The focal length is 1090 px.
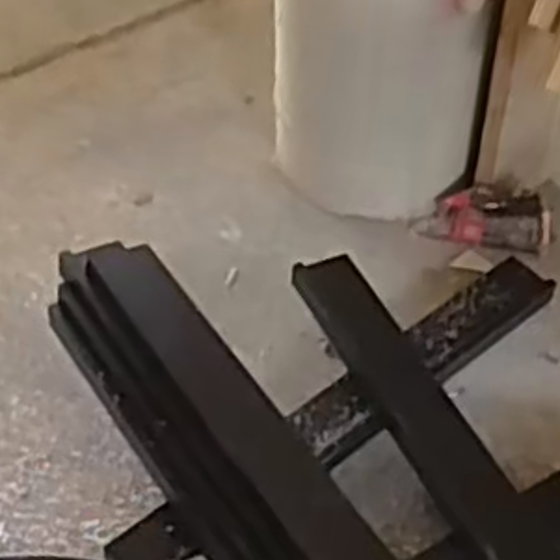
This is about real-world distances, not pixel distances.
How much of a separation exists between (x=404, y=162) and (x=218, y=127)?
191 millimetres

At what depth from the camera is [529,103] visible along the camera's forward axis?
2.742ft

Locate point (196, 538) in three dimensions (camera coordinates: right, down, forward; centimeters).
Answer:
(-4.9, 15.2, 65.3)

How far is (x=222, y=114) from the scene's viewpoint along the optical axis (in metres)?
0.954

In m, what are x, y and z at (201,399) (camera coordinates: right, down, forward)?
(-0.045, 0.070, 0.647)

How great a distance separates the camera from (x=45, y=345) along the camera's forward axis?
790 millimetres

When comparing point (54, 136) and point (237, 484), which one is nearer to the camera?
point (237, 484)

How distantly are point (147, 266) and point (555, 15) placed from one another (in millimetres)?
307

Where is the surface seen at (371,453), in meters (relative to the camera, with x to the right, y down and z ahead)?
(0.060, 0.113, 0.717)

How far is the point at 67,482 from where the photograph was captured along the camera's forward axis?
2.351ft

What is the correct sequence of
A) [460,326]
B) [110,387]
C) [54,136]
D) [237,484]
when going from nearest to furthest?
1. [237,484]
2. [110,387]
3. [460,326]
4. [54,136]

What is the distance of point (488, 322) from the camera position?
786 mm

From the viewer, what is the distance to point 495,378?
76.1 cm

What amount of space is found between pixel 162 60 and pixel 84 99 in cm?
8.8

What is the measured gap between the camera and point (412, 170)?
838 millimetres

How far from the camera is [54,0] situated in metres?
1.064

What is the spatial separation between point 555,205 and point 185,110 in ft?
1.080

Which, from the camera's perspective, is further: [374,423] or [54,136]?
[54,136]

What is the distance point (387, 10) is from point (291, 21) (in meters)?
0.097

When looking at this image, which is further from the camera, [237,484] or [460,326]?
[460,326]

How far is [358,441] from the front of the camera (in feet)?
2.349

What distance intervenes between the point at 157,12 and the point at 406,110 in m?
0.372

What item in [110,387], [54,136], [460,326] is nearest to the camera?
[110,387]
